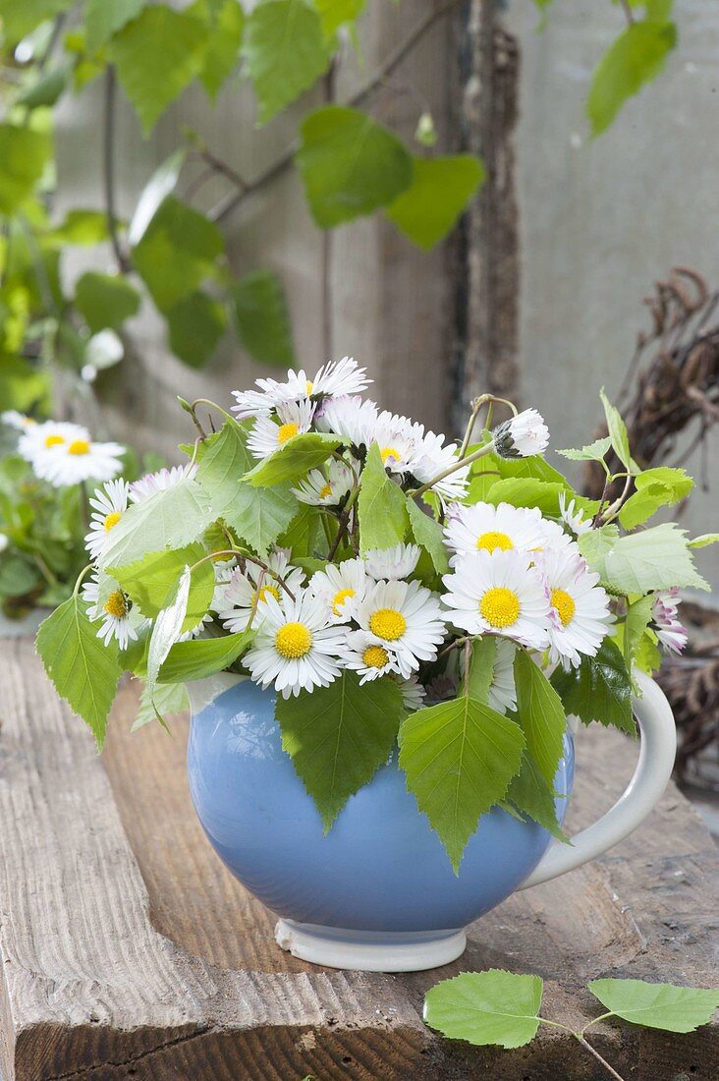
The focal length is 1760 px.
**how wide the green birch leaf seen at (458, 765) is (meters)? Answer in a sentence.**
In reality, the green birch leaf seen at (458, 765) is 0.031 m wide.

**Camera-to-bouquet of daisies seen at (384, 591) range (meters)? Answer in a sentence.**
The bouquet of daisies seen at (384, 591) is at a depth of 0.467 m.

**Could you estimate how far the white pitcher handle seen at (631, 797) is from the camera (meters)? Answer in a sentence.**
In this image, the depth of the white pitcher handle seen at (631, 797) is roughly 0.510 m.

